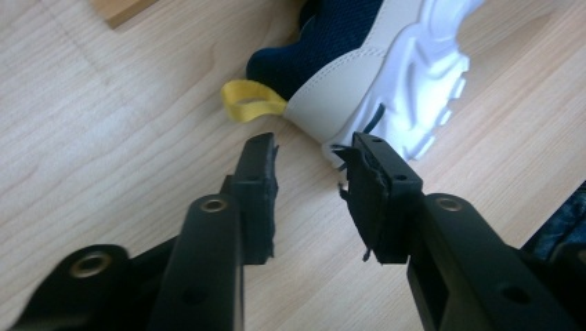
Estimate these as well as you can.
If you sort the shoe and the yellow tag at <250, 99> by negative x ascending, which is at index 0, the yellow tag at <250, 99> or the shoe?
A) the shoe B) the yellow tag
A)
If this photo were printed on clear film and viewed from the front, would the shoe be on the left or right of the yellow tag at <250, 99>?
A) right B) left
A)
